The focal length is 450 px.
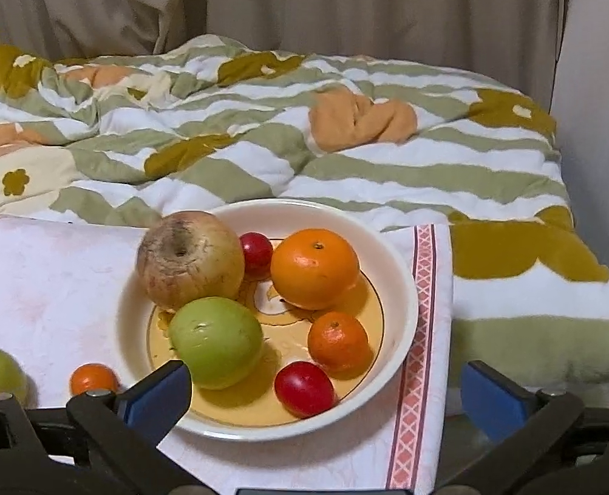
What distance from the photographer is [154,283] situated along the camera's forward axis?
273mm

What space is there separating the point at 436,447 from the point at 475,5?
1.32 metres

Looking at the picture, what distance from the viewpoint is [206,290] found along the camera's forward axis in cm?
27.4

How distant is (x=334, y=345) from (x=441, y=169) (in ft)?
1.91

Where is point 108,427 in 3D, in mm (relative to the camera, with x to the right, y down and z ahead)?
(-38, 34, 77)

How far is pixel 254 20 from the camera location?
4.344 ft

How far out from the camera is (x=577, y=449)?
7.4 centimetres

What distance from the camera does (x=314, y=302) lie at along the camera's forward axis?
0.29 meters

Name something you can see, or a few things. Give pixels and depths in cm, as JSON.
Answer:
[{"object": "bowl", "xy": [402, 311], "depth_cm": 27.9}, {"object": "bruised apple", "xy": [189, 259], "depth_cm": 27.5}]

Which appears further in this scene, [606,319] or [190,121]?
[190,121]

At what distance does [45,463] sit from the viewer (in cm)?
5.8

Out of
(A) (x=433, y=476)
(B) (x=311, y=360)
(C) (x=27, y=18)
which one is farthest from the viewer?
(C) (x=27, y=18)

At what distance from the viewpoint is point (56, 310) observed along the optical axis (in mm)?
327

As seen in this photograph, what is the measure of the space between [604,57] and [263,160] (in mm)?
769

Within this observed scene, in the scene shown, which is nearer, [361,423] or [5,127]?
[361,423]

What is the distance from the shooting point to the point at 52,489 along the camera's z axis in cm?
5.3

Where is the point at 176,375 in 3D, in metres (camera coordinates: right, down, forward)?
(-0.036, 0.036, 0.121)

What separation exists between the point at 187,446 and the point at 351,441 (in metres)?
0.10
